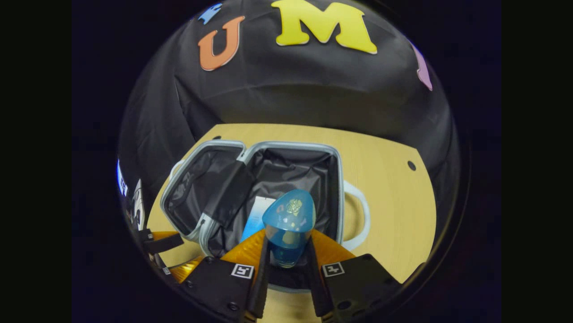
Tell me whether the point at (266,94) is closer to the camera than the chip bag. No chip bag in this image
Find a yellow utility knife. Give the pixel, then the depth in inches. Not visible
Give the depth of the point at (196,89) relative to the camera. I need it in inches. 23.0 inches
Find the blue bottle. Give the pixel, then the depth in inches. (288,224), 3.4 inches
